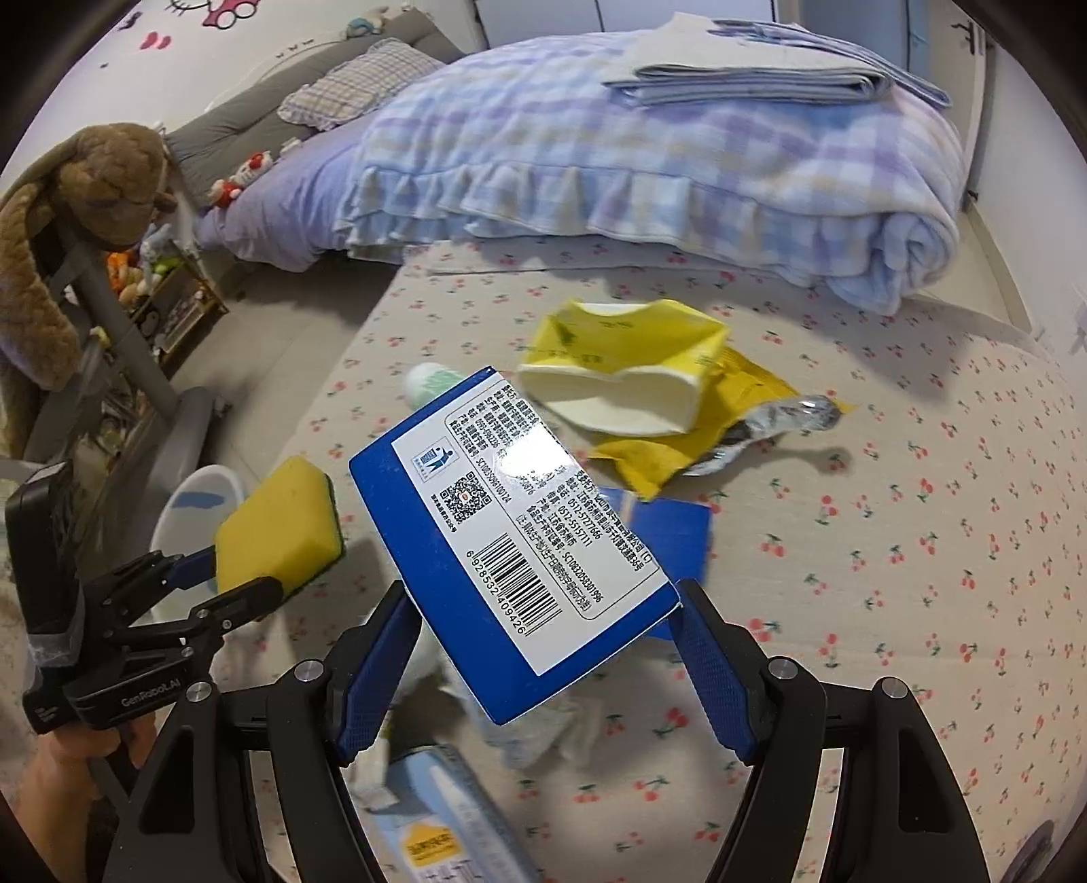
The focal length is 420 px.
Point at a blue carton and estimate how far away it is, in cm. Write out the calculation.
Location: (515, 543)
Endpoints: (413, 599), (593, 482)
Span in pixels = √((593 − 413)² + (599 − 482)²) = 215 px
True span ≈ 5.6 cm
Depth = focal length × true span / span in pixels = 420 × 5.6 / 215 = 10.9 cm
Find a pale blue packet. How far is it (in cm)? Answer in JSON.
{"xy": [434, 816], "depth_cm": 14.2}
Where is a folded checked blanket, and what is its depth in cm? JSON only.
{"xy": [645, 168], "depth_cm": 23.1}
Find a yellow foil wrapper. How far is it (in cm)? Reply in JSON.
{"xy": [740, 420], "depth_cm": 20.8}
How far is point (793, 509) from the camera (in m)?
0.206
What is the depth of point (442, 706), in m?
0.197
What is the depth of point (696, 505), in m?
0.200
